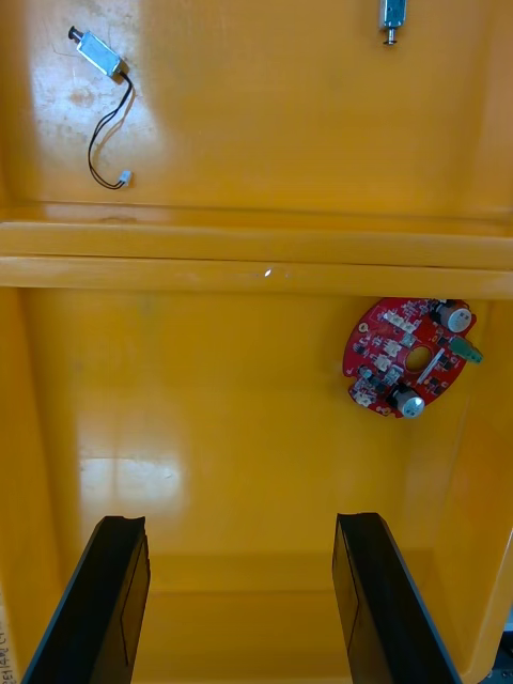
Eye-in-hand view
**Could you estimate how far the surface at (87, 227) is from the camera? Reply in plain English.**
Seen from the camera, the surface at (87, 227) lies at a depth of 18.4 cm.

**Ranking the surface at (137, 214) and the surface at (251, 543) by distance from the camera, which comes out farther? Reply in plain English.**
Of the surface at (137, 214) and the surface at (251, 543), the one with the larger depth is the surface at (251, 543).

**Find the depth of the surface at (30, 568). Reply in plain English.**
The camera depth at the surface at (30, 568) is 28.4 cm.

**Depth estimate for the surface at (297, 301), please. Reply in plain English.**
The distance from the camera to the surface at (297, 301) is 26.7 cm.

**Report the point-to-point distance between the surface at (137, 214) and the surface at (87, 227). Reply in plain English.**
As the crow flies, the surface at (137, 214) to the surface at (87, 227) is 5.8 cm.

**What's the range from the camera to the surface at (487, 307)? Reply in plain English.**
The surface at (487, 307) appears at a camera distance of 27.4 cm.

